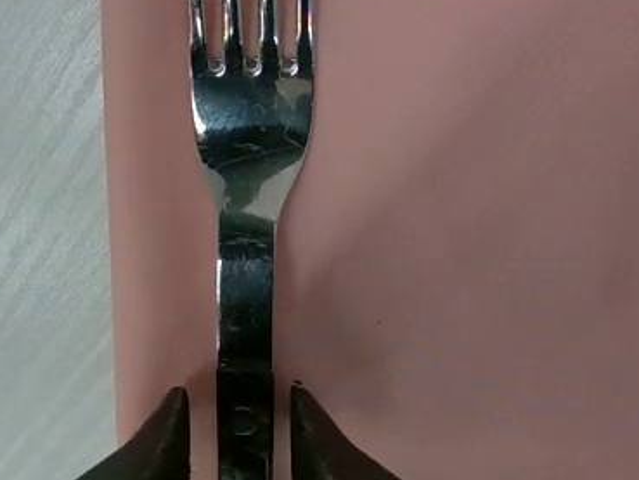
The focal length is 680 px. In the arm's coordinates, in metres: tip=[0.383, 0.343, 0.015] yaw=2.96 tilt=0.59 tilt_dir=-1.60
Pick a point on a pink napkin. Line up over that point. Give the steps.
Pink napkin: pixel (539, 269)
Where the gripper would land: (237, 382)
Gap right in the picture ≈ 0.062 m
Gap up in the picture ≈ 0.026 m
Picture right, in the arm's axes = (cos(yaw), sin(yaw)) = (cos(2.96), sin(2.96)) = (-0.984, 0.181)
Picture up, in the arm's axes = (-sin(yaw), cos(yaw)) = (-0.181, -0.984)
Move = gap right · picture right + gap up · picture up = 0.062 · (-0.984, 0.181) + 0.026 · (-0.181, -0.984) = (-0.066, -0.014) m
Goal = tip + move = (0.383, 0.343) + (-0.066, -0.014) = (0.317, 0.329) m
Length of the move = √((-0.066)² + (-0.014)²) = 0.067 m
Lined up to begin with (within 0.02 m)? 0.067 ≥ 0.02, so no
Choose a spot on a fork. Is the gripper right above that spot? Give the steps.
Fork: pixel (251, 96)
Where the gripper would land: (237, 382)
Gap right in the picture ≈ 0.003 m
Gap up in the picture ≈ 0.061 m
Picture right, in the arm's axes = (cos(yaw), sin(yaw)) = (cos(2.96), sin(2.96)) = (-0.984, 0.181)
Picture up, in the arm's axes = (-sin(yaw), cos(yaw)) = (-0.181, -0.984)
Move = gap right · picture right + gap up · picture up = 0.003 · (-0.984, 0.181) + 0.061 · (-0.181, -0.984) = (-0.014, -0.059) m
Goal = tip + move = (0.383, 0.343) + (-0.014, -0.059) = (0.369, 0.284) m
Length of the move = √((-0.014)² + (-0.059)²) = 0.061 m
Lined up (within 0.02 m)? 0.061 ≥ 0.02, so no
